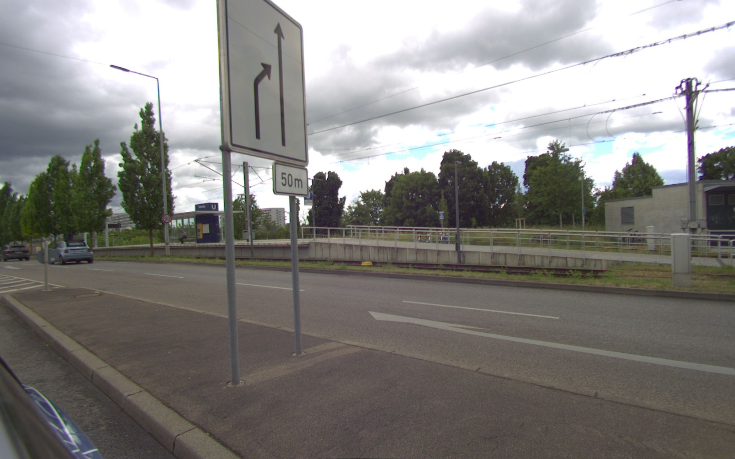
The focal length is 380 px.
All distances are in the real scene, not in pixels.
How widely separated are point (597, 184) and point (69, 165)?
5143 centimetres

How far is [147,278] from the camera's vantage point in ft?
46.1

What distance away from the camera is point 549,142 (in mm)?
30328

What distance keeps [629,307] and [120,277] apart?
16.0m

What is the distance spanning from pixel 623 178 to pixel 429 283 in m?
40.5

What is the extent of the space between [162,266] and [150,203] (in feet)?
23.2

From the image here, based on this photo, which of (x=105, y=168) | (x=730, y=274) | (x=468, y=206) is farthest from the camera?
(x=468, y=206)

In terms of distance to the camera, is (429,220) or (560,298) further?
(429,220)

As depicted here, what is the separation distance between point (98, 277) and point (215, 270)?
170 inches

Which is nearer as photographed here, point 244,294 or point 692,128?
point 244,294

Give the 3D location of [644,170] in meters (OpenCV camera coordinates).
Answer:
(30.17, -6.02, 40.77)

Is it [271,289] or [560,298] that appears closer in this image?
[560,298]

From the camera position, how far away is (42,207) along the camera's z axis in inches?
1497

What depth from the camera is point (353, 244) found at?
75.1 feet

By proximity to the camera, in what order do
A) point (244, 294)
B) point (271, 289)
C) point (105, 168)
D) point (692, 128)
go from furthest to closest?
1. point (105, 168)
2. point (692, 128)
3. point (271, 289)
4. point (244, 294)

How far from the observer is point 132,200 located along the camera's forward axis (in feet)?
81.8

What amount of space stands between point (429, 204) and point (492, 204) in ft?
25.8

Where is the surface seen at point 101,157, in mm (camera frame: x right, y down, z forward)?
(-22810, -6057, 33465)

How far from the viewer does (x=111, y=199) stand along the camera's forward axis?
33478mm

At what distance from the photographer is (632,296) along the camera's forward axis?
8111mm

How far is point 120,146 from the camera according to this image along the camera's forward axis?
86.9ft

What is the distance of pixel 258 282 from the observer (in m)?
12.1

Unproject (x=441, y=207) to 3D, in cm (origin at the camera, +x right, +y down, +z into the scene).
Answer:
(906, -225, 4351)
